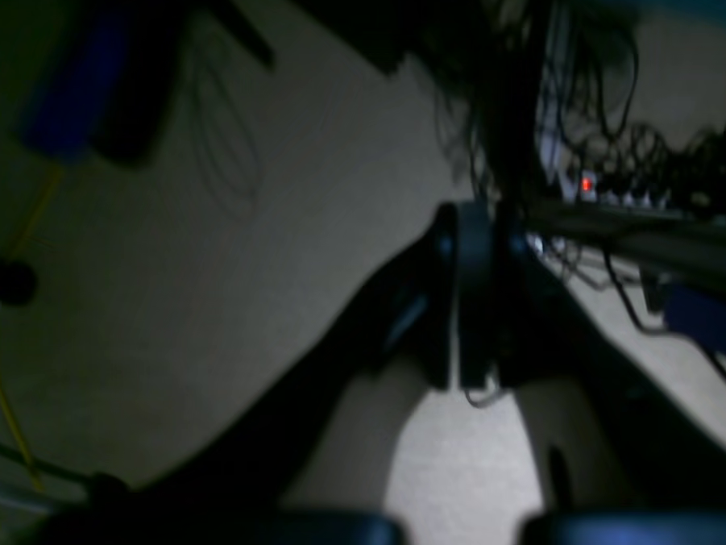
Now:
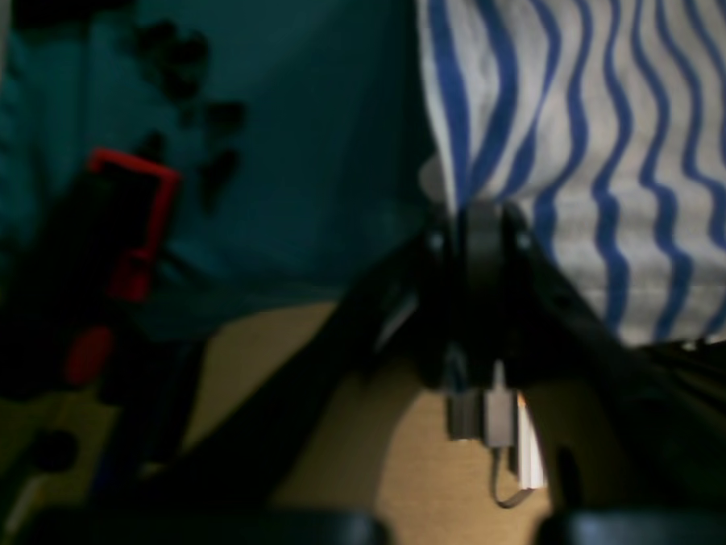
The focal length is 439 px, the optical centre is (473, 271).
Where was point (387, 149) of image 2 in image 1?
out of view
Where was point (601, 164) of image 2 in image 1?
out of view
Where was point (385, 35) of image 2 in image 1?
out of view
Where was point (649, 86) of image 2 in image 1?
out of view
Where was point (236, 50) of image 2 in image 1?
out of view
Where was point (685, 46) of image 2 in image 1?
out of view
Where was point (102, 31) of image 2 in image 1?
out of view
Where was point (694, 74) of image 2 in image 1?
out of view
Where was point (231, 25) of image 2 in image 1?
out of view
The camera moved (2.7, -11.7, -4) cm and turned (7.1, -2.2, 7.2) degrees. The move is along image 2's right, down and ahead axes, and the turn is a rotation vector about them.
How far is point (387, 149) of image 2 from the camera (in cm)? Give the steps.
Match in image 1: out of view, so can't triangulate
Depth ≈ 19.3 cm
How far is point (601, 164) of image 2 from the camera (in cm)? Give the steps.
Match in image 1: out of view, so can't triangulate
Depth ≈ 18.7 cm
